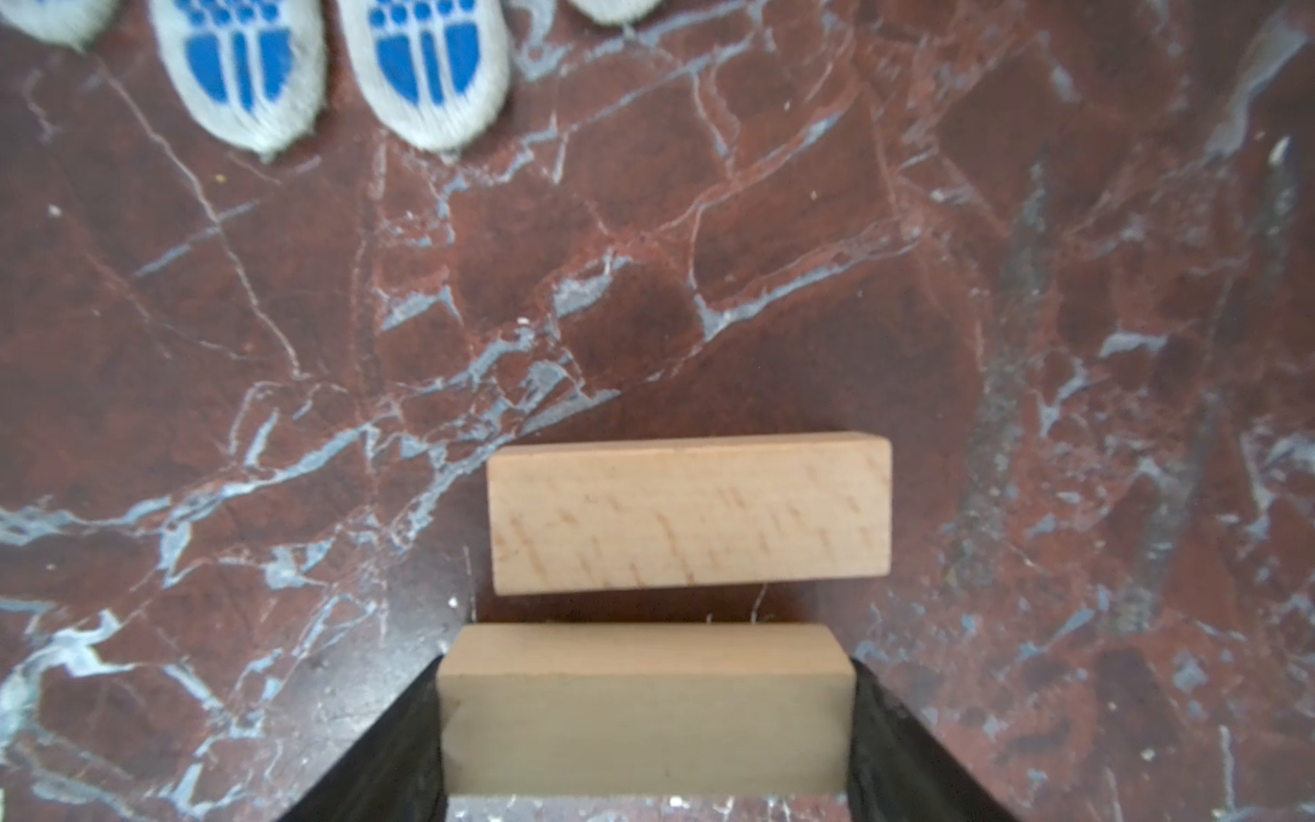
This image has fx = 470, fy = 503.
What is the maximum extent of the free tan bar seen at (690, 512)?
1) 7.5 centimeters 2) 18.6 centimeters 3) 11.8 centimeters 4) 29.3 centimeters
1
the depth at the held tan bar seen at (644, 711)?
1) 2.5 centimeters 2) 4.5 centimeters 3) 1.4 centimeters 4) 8.1 centimeters
4
Depth estimate for the free tan bar seen at (690, 512), please.
1) 8.6 centimeters 2) 1.3 centimeters 3) 4.6 centimeters 4) 2.4 centimeters
1
